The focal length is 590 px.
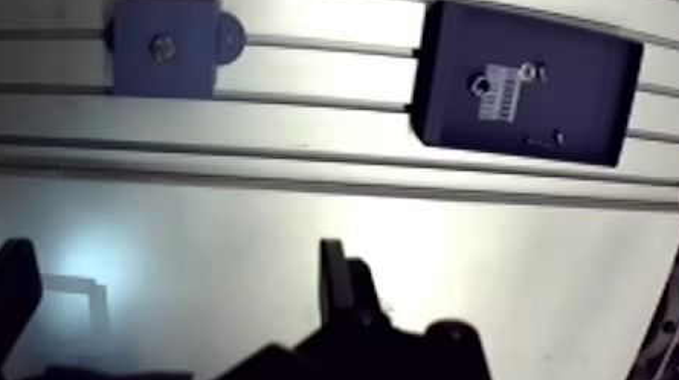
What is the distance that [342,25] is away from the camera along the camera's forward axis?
48.2 cm

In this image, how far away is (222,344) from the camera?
1.905 feet

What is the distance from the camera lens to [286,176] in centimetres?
52.9

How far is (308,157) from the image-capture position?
52.8 centimetres

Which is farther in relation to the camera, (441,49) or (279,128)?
(279,128)

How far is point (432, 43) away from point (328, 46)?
89 millimetres

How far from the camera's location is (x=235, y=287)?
555 mm

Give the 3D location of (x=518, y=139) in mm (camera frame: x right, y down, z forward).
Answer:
(169, -47, 535)

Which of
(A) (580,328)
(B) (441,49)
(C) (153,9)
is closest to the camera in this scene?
(C) (153,9)

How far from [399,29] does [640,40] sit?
0.840ft

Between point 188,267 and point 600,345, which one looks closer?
point 188,267

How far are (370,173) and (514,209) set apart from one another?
5.90 inches

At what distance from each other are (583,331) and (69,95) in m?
0.603

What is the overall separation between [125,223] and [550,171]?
414 millimetres

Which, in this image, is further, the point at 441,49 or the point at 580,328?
the point at 580,328

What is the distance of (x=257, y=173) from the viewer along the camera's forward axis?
1.723ft

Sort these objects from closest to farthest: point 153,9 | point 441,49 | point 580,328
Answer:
1. point 153,9
2. point 441,49
3. point 580,328

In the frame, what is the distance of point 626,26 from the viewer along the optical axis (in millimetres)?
511

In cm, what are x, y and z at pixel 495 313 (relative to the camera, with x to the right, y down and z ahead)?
(16.8, 13.1, 60.1)

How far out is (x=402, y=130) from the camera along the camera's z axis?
525mm

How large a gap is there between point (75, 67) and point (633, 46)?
20.33 inches

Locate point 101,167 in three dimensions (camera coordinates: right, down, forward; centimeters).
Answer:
(-21.6, -2.1, 50.3)

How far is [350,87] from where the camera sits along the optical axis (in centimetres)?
50.4
